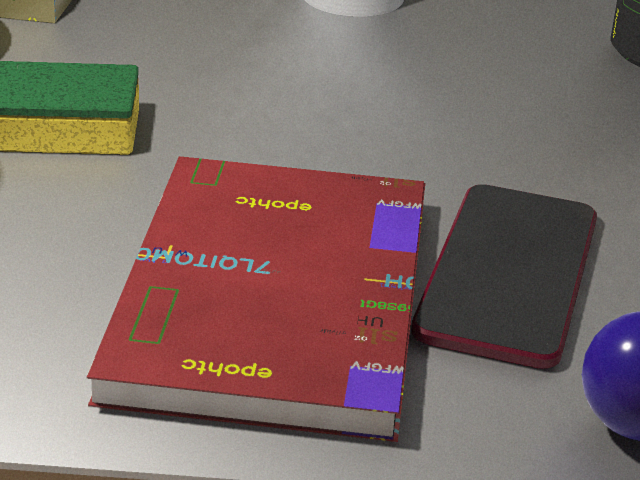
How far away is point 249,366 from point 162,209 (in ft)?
0.459

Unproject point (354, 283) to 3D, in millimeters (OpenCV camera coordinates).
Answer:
(17, 21, 687)

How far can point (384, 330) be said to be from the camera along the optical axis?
25.80 inches

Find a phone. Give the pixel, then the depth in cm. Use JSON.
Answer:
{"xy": [507, 277], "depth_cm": 71.3}

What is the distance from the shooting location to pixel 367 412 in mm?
610

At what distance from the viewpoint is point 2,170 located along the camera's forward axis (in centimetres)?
79.4

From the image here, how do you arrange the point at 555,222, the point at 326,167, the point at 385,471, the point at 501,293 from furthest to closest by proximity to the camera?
the point at 326,167
the point at 555,222
the point at 501,293
the point at 385,471

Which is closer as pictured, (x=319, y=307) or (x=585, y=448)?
(x=585, y=448)

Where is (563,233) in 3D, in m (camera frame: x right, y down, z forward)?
(0.130, -0.003, 0.752)

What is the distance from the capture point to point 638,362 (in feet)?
1.940

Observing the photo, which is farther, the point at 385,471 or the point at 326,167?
the point at 326,167

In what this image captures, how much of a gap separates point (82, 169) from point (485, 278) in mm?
243

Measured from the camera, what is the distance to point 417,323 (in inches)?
26.61

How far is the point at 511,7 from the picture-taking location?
1.029 m

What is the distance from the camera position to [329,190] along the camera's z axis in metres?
0.761

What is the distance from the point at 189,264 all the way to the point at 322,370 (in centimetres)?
10.4

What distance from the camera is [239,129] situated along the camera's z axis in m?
0.849

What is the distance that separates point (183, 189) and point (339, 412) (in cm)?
19.3
